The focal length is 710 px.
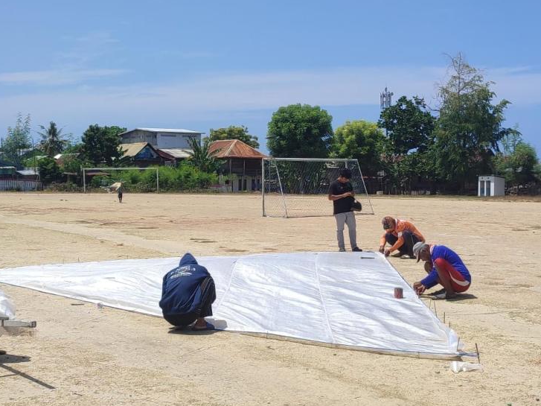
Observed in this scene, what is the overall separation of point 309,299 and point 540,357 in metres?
2.97

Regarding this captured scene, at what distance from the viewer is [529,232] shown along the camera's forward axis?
2074 cm

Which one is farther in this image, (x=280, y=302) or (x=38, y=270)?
(x=38, y=270)

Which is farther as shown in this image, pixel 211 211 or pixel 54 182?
pixel 54 182

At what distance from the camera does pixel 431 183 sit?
68.9 meters

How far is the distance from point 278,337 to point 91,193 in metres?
56.6

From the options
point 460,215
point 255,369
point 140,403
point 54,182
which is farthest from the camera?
point 54,182

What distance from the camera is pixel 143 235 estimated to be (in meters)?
19.5

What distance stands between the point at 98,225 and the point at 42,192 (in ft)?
137

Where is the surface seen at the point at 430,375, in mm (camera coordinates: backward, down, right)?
(-6322, 1501, 1386)

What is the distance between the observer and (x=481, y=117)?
66.3 m

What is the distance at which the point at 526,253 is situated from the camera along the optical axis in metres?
15.3

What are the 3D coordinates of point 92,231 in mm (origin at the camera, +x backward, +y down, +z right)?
(-20870, 840, -5273)

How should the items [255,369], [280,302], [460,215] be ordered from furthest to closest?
1. [460,215]
2. [280,302]
3. [255,369]

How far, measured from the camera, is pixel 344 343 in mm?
7266

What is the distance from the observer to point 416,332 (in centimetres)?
754

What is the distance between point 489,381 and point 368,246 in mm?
10849

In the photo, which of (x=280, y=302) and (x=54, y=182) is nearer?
(x=280, y=302)

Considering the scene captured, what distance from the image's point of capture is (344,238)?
18579mm

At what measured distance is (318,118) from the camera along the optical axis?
244 ft

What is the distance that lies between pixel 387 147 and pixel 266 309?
219ft

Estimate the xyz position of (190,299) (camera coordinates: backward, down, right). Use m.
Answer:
(-7.71, 1.05, -0.87)

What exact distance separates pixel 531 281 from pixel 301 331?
5.28 metres
